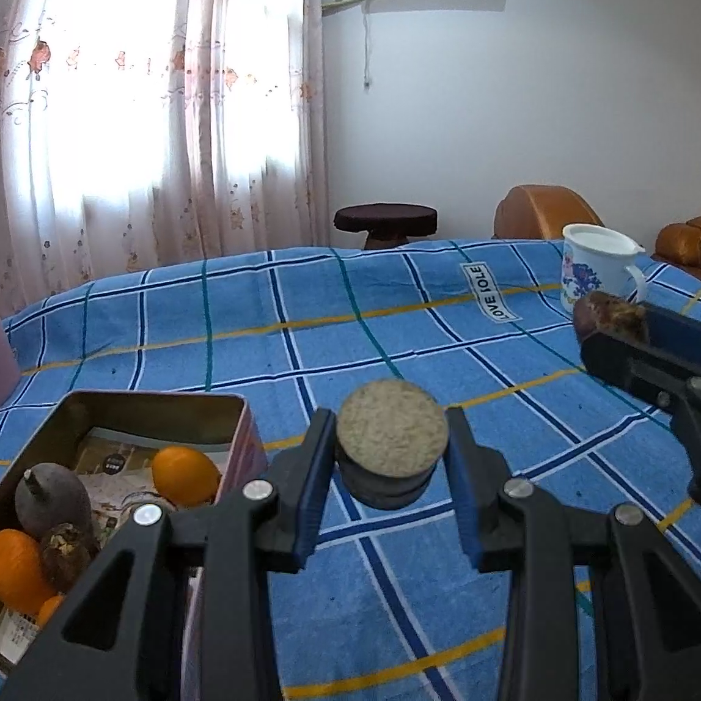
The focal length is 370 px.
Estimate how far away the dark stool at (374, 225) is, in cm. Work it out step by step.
Physical span ≈ 56.8 cm
Opposite edges: (337, 228), (437, 221)
Span in the image = √((437 − 337)² + (228 − 221)²) = 100 px
Distance = focal length × physical span ÷ span in the image = 370 × 56.8 ÷ 100 = 210.2 cm
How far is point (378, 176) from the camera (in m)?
2.442
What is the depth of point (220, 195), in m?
1.439
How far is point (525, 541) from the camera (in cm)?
6.2
